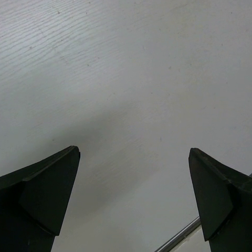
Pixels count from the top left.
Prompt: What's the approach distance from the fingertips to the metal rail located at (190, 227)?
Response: 2.9 cm more.

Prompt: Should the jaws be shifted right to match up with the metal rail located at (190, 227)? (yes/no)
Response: yes

